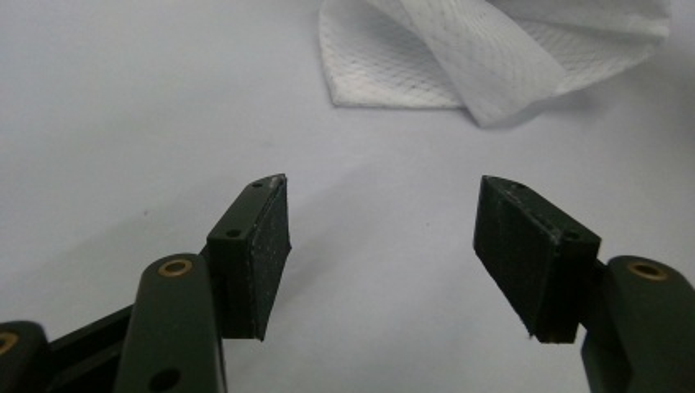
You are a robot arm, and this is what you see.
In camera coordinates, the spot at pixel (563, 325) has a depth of 7.3 centimetres.
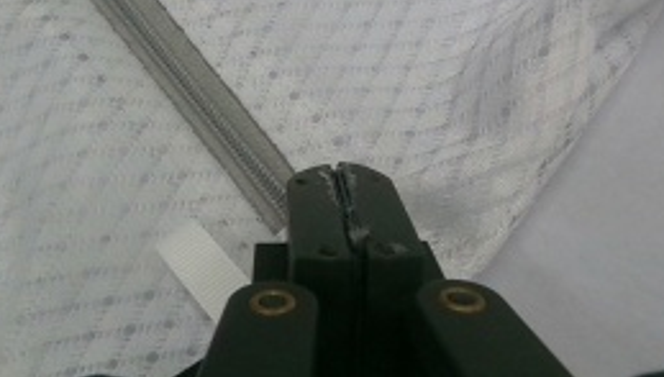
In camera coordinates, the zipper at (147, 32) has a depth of 13.6 centimetres.
